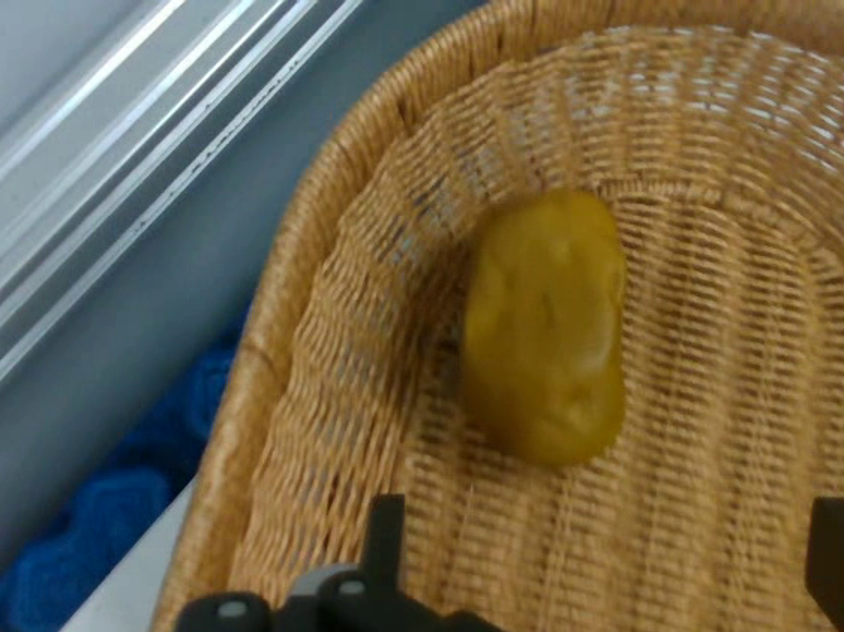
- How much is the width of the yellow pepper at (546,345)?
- 49mm.
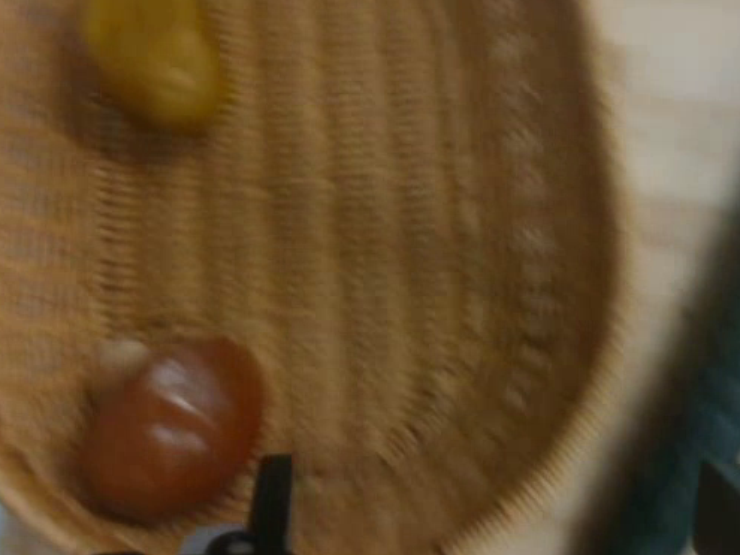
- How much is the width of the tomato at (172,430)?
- 59mm.
